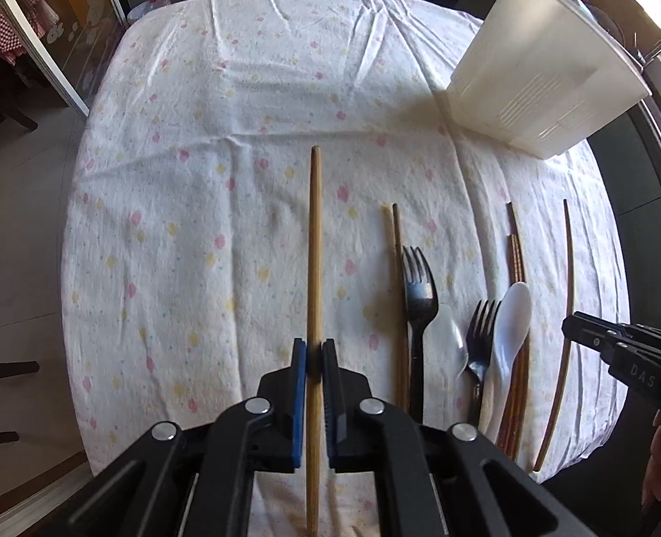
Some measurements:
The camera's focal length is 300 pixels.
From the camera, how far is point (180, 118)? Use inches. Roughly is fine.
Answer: It's roughly 7 inches from the lens.
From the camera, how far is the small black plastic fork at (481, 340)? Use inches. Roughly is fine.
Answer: It's roughly 7 inches from the lens.
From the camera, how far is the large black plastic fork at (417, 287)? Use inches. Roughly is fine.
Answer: It's roughly 7 inches from the lens.
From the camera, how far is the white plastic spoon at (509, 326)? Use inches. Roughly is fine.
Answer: It's roughly 7 inches from the lens.
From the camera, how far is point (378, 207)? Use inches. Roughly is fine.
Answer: It's roughly 8 inches from the lens.
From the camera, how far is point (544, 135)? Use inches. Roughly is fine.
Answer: It's roughly 8 inches from the lens.
